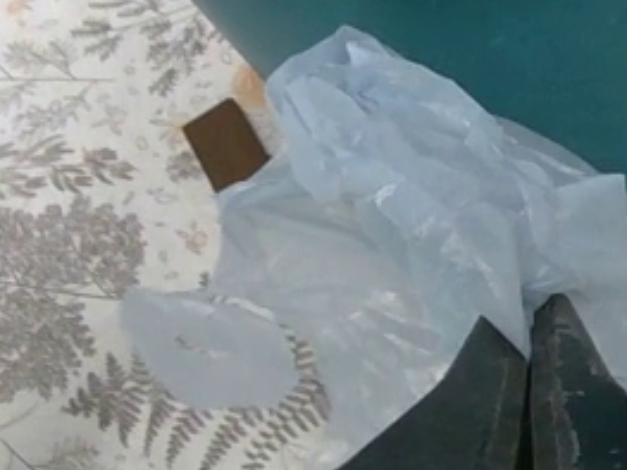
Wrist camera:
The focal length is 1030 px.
Say how far the surface at (32, 108) is from the surface at (184, 63). (in m) Roughly is fine. Leave out the unit.
0.09
From this vantage point, how far off is the surface at (32, 108), in m? Roughly is fine. Leave out the unit.
0.60
Guess how far the surface at (151, 184) is from the lens. (in m) Roughly is fine. Leave out the unit.
0.55
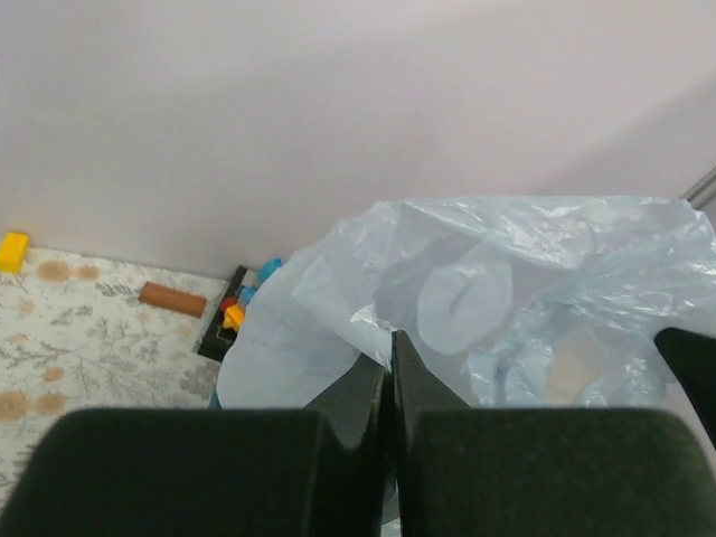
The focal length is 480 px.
Say how far the surface at (410, 25) is from the surface at (233, 305). (in m) Roughly is fine. Leave out the unit.
0.44
From this vantage point, how far off is the surface at (180, 139), in m? Roughly is fine. Leave out the unit.
0.61
Guess how far the surface at (410, 25) is from the lens. (in m) Roughly is fine. Leave out the unit.
0.53
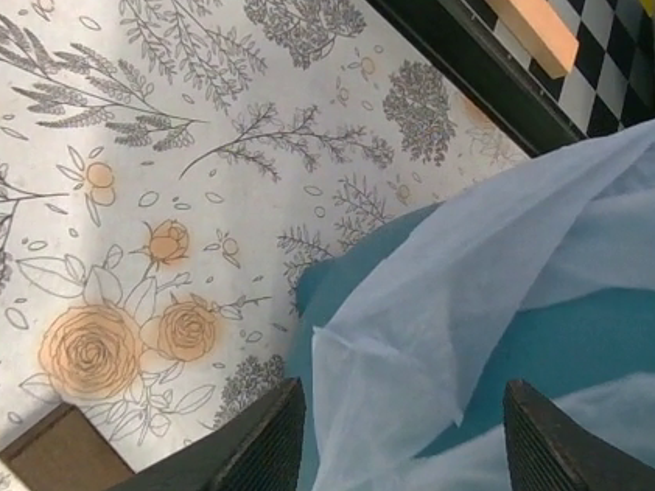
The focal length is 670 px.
Say how far the surface at (47, 330) is from the surface at (422, 126). (in m) Roughly is fine. Leave out the unit.
0.24
From this vantage point, how far off is the surface at (154, 213), in m? Roughly is fine. Leave out the unit.
0.30
Guess how far the surface at (47, 330) is from the lens. (in m) Roughly is fine. Leave out the unit.
0.27
